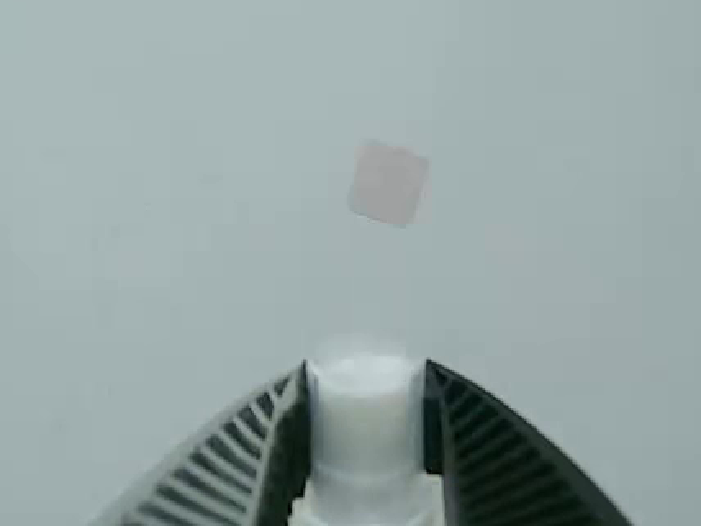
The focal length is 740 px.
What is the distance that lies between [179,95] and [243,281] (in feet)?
0.430

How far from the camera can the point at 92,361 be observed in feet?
1.664

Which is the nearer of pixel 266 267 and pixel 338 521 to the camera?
pixel 338 521

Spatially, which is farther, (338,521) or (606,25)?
(606,25)

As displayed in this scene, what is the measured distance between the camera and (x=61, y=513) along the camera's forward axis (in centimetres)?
52.4

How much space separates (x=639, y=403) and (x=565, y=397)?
68 millimetres

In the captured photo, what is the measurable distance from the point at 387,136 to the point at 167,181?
150 mm

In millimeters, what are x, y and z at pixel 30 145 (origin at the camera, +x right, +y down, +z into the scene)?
(-196, -72, 469)

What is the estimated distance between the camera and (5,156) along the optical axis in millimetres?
467

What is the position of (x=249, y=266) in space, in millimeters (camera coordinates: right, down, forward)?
(-70, 2, 521)

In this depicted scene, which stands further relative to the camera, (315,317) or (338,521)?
(315,317)

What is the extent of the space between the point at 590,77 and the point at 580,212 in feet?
0.322

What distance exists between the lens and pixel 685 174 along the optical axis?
55.1cm

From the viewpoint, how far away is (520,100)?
521 millimetres

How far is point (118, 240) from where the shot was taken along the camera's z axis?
0.497 metres

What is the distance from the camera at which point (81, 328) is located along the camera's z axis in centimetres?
50.2

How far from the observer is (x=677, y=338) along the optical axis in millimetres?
587

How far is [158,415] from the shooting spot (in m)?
0.525

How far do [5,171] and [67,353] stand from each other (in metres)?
0.122

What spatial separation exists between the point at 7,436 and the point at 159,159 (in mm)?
207

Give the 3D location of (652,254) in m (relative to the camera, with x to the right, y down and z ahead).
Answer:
(0.236, -0.006, 0.564)
